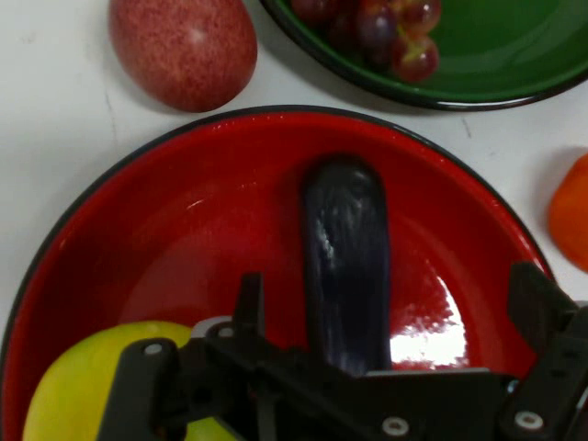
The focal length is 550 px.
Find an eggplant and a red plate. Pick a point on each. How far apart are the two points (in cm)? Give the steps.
Eggplant: pixel (344, 257), depth ≈ 23.0 cm
Red plate: pixel (202, 231), depth ≈ 25.9 cm
Gap across the image ≈ 6.5 cm
Depth gap = 25.9 - 23.0 = 2.9 cm
Distance = sqrt(gap across the image^2 + depth gap^2) = sqrt(6.5^2 + 2.9^2) = 7.1 cm
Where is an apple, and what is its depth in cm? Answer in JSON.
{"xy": [78, 390], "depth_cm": 18.6}
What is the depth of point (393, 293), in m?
0.261
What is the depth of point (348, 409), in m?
0.099
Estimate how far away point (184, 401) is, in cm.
12.6
